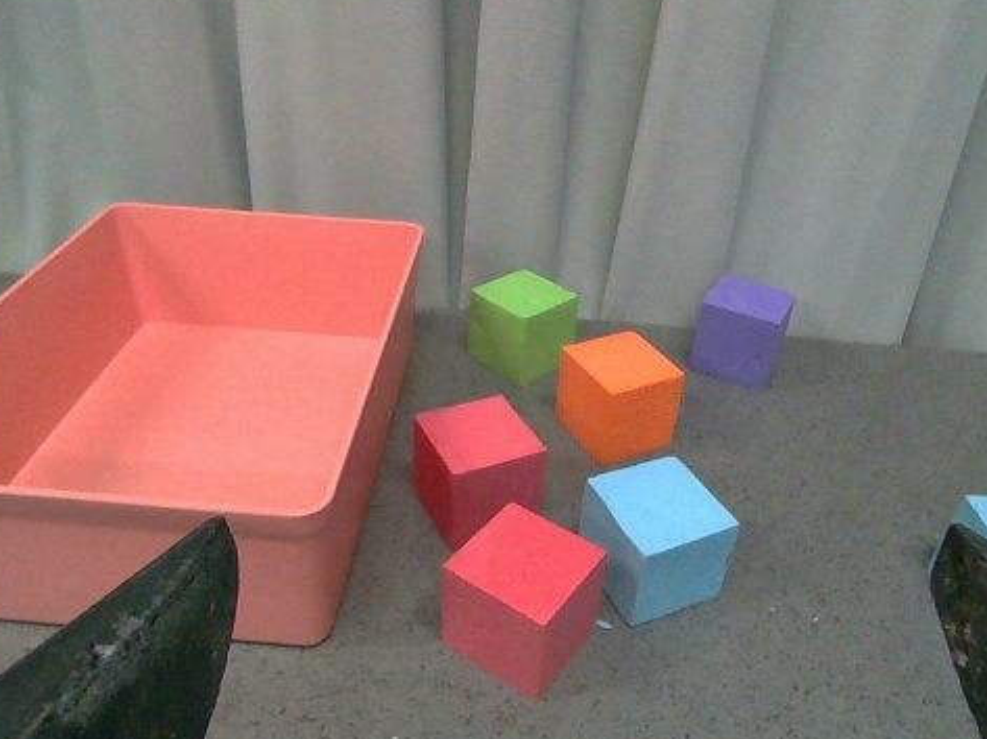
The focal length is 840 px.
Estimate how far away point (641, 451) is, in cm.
57.8
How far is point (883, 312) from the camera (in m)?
0.71
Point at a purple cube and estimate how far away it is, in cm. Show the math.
Pixel: (745, 314)
Endpoints: (727, 379), (754, 282)
Size in pixels = √((754 − 727)² + (379 − 282)²) = 101 px
Real size ≈ 8.0 cm
Depth = focal length × real size ÷ size in pixels = 840 × 8.0 ÷ 101 = 66.5 cm
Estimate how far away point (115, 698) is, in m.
0.07
